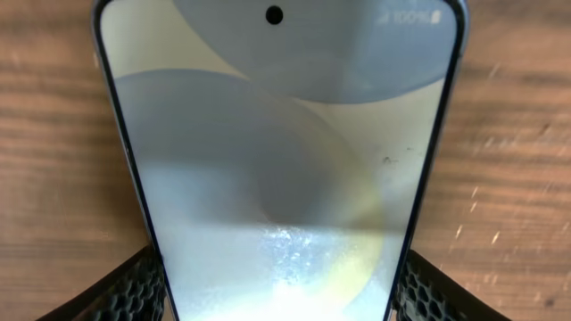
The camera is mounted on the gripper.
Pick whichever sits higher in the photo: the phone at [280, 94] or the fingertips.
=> the phone at [280, 94]
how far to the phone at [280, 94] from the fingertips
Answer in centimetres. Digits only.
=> 5.8
